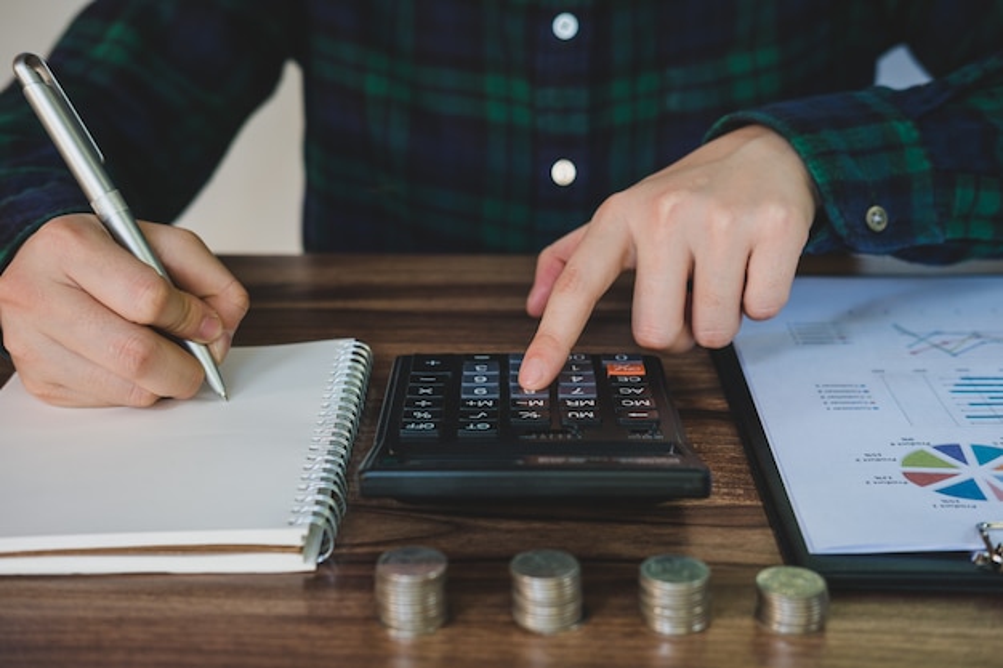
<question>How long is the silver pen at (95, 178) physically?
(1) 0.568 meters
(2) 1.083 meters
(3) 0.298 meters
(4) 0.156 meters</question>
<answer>4</answer>
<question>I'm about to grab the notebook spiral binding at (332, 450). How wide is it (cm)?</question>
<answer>1.6 centimeters.</answer>
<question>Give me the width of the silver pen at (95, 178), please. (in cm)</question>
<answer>1.0 centimeters.</answer>
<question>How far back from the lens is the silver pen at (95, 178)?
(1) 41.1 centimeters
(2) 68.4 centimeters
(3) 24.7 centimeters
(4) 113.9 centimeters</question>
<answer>2</answer>
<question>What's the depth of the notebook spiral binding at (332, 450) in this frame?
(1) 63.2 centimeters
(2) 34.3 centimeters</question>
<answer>1</answer>
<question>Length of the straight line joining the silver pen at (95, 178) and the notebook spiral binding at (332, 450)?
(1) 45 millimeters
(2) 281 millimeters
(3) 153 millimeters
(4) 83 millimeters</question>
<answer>3</answer>
